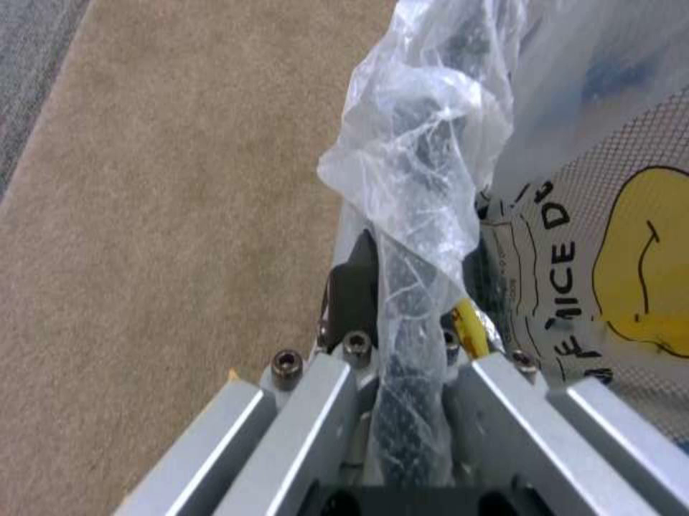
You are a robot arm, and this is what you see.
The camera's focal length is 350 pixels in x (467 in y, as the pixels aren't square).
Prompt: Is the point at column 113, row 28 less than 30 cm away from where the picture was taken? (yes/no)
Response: No.

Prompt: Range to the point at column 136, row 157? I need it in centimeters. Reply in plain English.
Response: Looking through the camera, the point at column 136, row 157 is about 46.0 cm away.

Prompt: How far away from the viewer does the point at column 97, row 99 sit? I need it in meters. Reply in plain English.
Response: The range from the camera to the point at column 97, row 99 is 0.483 m.

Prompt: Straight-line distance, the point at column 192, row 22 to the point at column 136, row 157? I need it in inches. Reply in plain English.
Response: In the real scene, the point at column 192, row 22 and the point at column 136, row 157 are separated by 8.1 in, point to point.

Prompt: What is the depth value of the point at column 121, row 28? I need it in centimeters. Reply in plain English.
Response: The camera is separated from the point at column 121, row 28 by 52.8 cm.

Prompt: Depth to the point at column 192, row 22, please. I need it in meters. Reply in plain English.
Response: The point at column 192, row 22 has a depth from the camera of 0.550 m.

